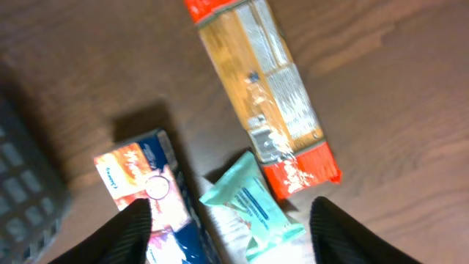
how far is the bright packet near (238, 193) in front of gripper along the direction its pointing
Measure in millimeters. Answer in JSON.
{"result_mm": 159}

